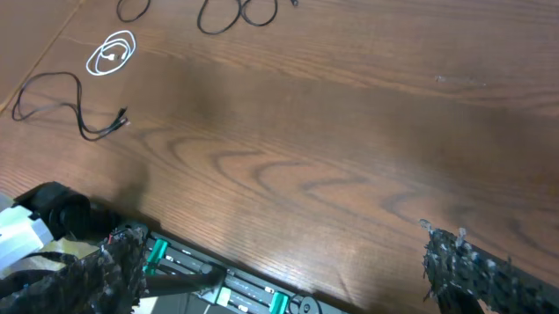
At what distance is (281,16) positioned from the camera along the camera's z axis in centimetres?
67.2

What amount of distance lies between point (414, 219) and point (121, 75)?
0.751 m

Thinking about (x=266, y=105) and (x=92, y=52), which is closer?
(x=266, y=105)

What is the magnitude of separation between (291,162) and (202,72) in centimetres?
32.2

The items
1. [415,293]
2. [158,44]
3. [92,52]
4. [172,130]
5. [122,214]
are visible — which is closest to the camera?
[415,293]

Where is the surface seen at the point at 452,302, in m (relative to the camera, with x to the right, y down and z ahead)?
(0.047, 0.039, 0.078)

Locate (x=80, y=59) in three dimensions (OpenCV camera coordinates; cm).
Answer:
(-56.7, -27.9, 79.9)

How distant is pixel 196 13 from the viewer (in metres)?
0.751

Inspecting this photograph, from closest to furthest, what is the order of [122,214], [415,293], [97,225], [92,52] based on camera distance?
1. [415,293]
2. [97,225]
3. [122,214]
4. [92,52]

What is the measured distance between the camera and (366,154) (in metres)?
0.501

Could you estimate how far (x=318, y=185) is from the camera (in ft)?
1.644

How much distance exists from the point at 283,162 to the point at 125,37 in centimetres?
61.3

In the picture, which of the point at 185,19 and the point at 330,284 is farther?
the point at 185,19

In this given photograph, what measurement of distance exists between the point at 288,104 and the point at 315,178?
0.168 meters

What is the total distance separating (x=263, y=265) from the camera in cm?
47.4

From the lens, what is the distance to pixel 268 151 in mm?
548

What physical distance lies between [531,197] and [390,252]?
218 mm

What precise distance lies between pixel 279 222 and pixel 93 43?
767 mm

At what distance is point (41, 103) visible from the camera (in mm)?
769

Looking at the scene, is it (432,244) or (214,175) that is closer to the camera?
(432,244)

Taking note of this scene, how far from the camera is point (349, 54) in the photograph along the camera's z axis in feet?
1.925

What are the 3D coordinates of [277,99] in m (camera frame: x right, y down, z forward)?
(-0.003, -0.118, 0.587)

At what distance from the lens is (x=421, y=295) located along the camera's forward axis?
40.6cm
